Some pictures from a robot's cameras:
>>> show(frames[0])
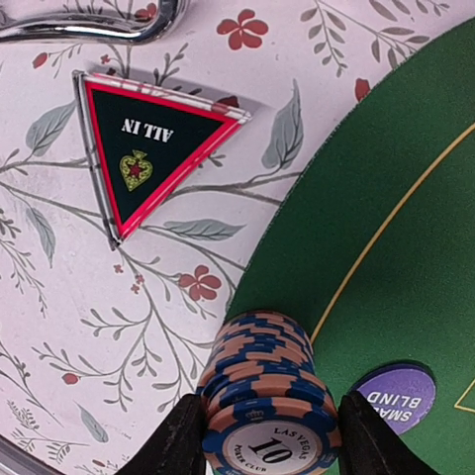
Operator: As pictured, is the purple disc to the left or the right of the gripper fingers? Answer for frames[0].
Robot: right
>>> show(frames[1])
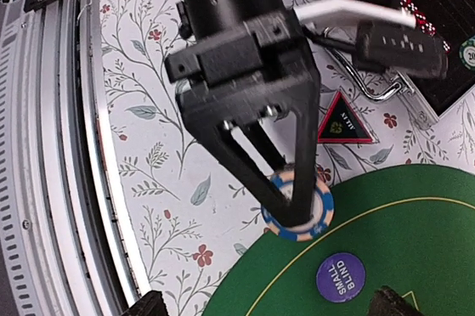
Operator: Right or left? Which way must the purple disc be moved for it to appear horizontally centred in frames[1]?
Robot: left
